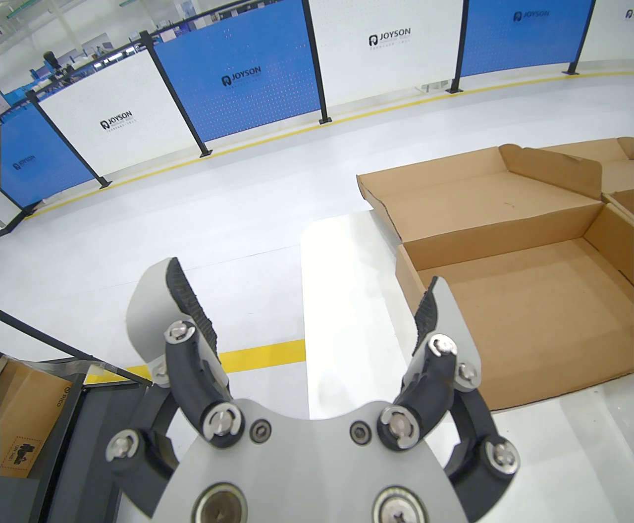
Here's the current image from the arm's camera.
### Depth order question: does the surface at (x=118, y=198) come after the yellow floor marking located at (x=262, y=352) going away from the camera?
yes

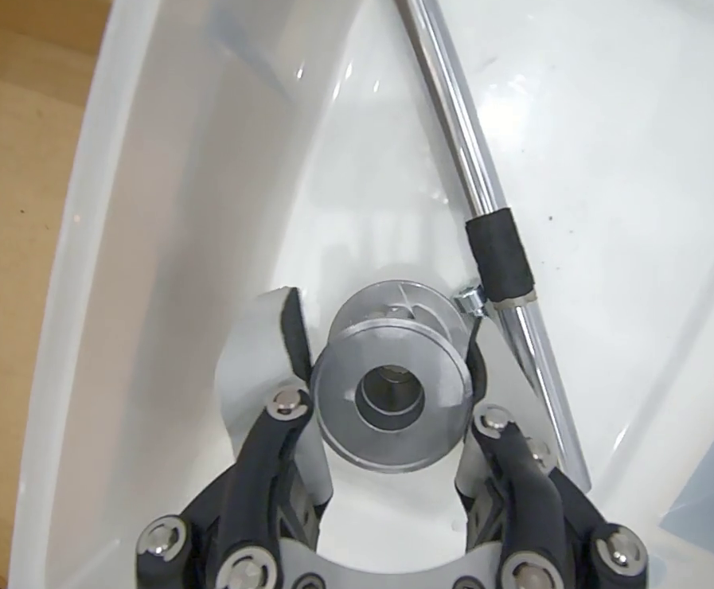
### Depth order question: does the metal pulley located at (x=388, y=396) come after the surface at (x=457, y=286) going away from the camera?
no

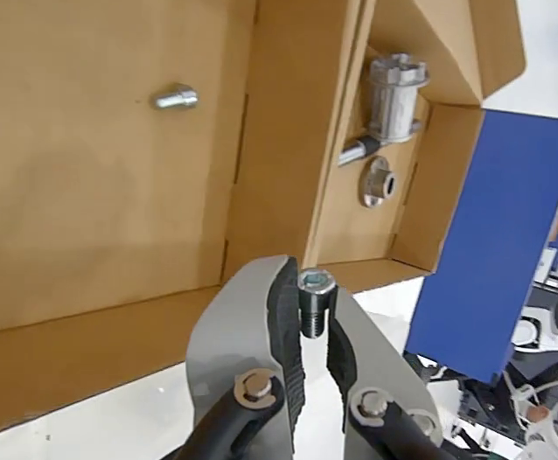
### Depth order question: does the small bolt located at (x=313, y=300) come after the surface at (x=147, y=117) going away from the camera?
no

